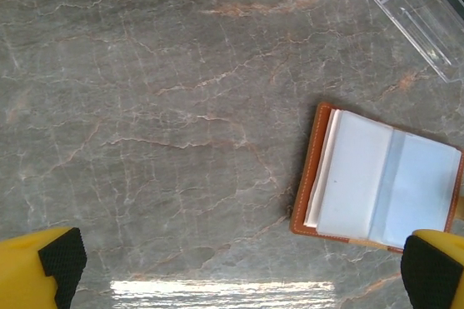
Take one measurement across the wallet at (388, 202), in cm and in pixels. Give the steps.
Actual span ≈ 9.9 cm
Opposite edges: (378, 247), (405, 132)
Apparent span = sqrt((405 - 378)^2 + (247 - 132)^2) = 118 px
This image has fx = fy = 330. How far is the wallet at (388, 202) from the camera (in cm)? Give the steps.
Depth = focal length * actual span / apparent span = 330 * 9.9 / 118 = 27.7 cm
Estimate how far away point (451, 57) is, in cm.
29.9
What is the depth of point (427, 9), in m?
0.29
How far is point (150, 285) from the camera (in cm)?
23.7
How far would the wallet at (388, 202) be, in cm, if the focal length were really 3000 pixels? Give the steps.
Depth = focal length * actual span / apparent span = 3000 * 9.9 / 118 = 251.7 cm
